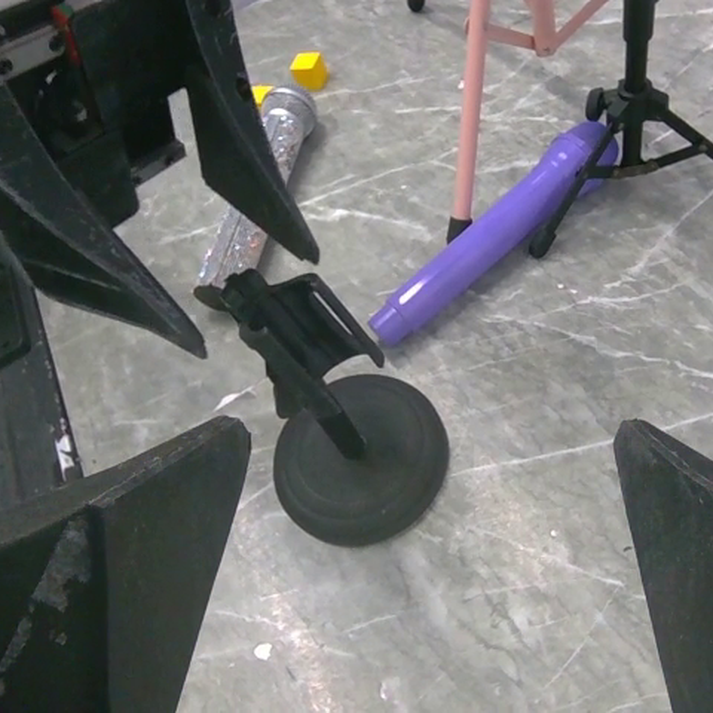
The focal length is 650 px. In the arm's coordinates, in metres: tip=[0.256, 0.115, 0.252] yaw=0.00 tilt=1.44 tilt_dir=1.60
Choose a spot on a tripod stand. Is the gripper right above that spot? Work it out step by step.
Tripod stand: at (635, 104)
Spot straight below the gripper: (525, 624)
Error right in the image ~ 0.099 m
Error up in the image ~ 0.310 m
Image right, in the arm's axes = (cos(yaw), sin(yaw)) = (cos(0.00), sin(0.00)) = (1.000, 0.000)
Image up, in the arm's axes = (-sin(yaw), cos(yaw)) = (0.000, 1.000)
Move = error right * image right + error up * image up = 0.099 * (1.000, 0.000) + 0.310 * (0.000, 1.000) = (0.099, 0.310) m
New position = tip + move = (0.256, 0.115) + (0.099, 0.310) = (0.355, 0.425) m
Distance to move = sqrt(0.099**2 + 0.310**2) = 0.325 m
Lined up (within 0.02 m)? 0.325 >= 0.02, so no
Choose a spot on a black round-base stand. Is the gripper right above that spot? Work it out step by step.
Black round-base stand: at (358, 498)
Spot straight below the gripper: (525, 624)
Error right in the image ~ -0.096 m
Error up in the image ~ 0.072 m
Image right, in the arm's axes = (cos(yaw), sin(yaw)) = (cos(0.00), sin(0.00)) = (1.000, 0.000)
Image up, in the arm's axes = (-sin(yaw), cos(yaw)) = (0.000, 1.000)
Move = error right * image right + error up * image up = -0.096 * (1.000, 0.000) + 0.072 * (0.000, 1.000) = (-0.096, 0.072) m
New position = tip + move = (0.256, 0.115) + (-0.096, 0.072) = (0.160, 0.187) m
Distance to move = sqrt((-0.096)**2 + 0.072**2) = 0.120 m
Lined up (within 0.02 m)? 0.120 >= 0.02, so no
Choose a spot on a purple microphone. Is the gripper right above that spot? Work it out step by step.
Purple microphone: at (525, 207)
Spot straight below the gripper: (525, 624)
Error right in the image ~ 0.019 m
Error up in the image ~ 0.276 m
Image right, in the arm's axes = (cos(yaw), sin(yaw)) = (cos(0.00), sin(0.00)) = (1.000, 0.000)
Image up, in the arm's axes = (-sin(yaw), cos(yaw)) = (0.000, 1.000)
Move = error right * image right + error up * image up = 0.019 * (1.000, 0.000) + 0.276 * (0.000, 1.000) = (0.019, 0.276) m
New position = tip + move = (0.256, 0.115) + (0.019, 0.276) = (0.275, 0.391) m
Distance to move = sqrt(0.019**2 + 0.276**2) = 0.277 m
Lined up (within 0.02 m)? 0.277 >= 0.02, so no
